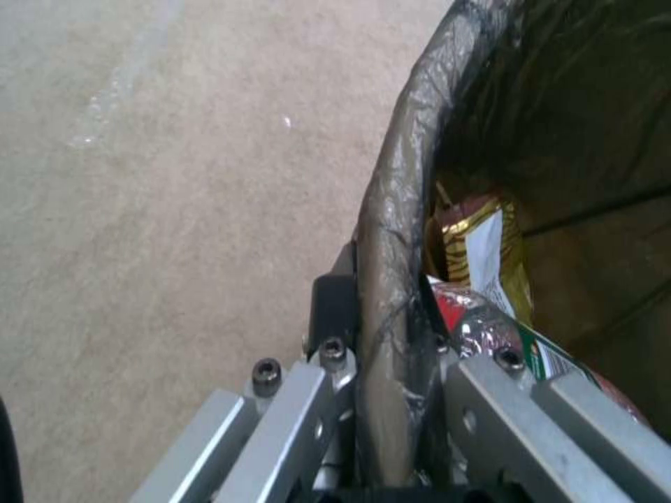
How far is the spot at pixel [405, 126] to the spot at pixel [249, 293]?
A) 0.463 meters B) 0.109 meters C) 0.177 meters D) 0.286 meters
D
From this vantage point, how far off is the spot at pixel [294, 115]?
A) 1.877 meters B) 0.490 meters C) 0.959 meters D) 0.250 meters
B
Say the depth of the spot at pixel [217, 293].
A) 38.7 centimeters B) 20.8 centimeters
A
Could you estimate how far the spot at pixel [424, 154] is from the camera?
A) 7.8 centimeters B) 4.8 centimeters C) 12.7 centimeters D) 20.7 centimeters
C
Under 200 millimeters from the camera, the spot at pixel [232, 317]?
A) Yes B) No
B
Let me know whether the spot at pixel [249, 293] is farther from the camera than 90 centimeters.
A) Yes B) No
B
